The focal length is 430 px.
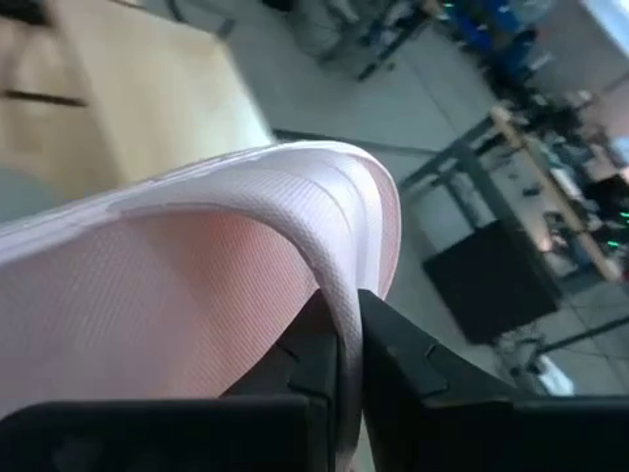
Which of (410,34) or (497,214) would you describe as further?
(410,34)

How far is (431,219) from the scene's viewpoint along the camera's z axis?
3.050 meters

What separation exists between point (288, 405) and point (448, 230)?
3240 mm

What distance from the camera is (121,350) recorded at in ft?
0.460

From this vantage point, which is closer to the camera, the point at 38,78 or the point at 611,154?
the point at 38,78

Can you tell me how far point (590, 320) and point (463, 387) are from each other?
3.784 metres

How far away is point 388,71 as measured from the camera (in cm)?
412.0

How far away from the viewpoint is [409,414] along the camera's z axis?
0.066 meters

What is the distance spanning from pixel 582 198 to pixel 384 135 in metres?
1.416

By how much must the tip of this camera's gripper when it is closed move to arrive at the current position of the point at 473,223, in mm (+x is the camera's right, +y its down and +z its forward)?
(1073, -103, 2810)

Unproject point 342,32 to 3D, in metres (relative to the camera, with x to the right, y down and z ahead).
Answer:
(0.219, -1.587, 3.315)

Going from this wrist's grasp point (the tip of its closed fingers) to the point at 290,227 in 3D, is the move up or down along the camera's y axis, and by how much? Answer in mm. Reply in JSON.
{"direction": "up", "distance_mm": 19}

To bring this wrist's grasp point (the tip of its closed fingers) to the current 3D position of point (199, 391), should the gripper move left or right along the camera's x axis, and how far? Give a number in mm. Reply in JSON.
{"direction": "left", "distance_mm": 51}

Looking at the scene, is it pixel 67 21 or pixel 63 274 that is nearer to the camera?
pixel 63 274

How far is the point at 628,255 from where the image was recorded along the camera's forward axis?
2.547m

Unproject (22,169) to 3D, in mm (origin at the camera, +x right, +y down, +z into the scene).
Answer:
(-295, -67, 427)

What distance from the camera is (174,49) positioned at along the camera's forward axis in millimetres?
449

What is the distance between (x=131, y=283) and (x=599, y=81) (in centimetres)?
551.3

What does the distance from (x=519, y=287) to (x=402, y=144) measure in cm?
155.8

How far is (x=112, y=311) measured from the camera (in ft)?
0.449

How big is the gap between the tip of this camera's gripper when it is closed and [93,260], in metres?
0.080

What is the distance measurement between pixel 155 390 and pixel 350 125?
3.015 metres

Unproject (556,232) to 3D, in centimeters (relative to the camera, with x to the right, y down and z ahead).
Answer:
(195.3, -2.7, 345.1)

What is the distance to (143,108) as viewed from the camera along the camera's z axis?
37.2 centimetres

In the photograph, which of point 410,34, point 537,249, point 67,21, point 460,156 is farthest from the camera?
point 410,34

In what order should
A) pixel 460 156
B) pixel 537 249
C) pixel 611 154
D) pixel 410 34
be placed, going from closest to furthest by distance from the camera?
pixel 537 249 < pixel 460 156 < pixel 410 34 < pixel 611 154

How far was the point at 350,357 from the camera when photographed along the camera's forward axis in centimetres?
8.2
